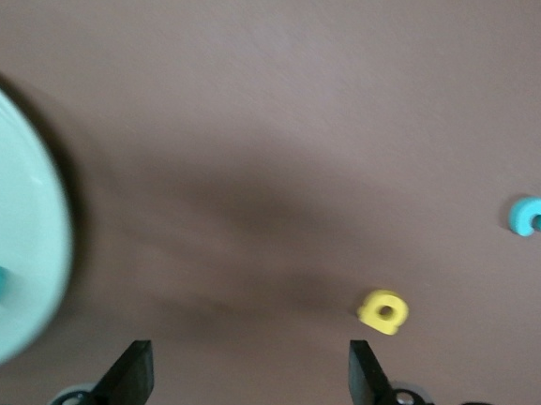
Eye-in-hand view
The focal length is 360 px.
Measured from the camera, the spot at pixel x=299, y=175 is 0.211m away.
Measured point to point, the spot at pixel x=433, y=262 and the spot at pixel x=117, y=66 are 0.216m apart.
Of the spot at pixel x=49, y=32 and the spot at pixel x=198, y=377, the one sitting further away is the spot at pixel x=198, y=377.
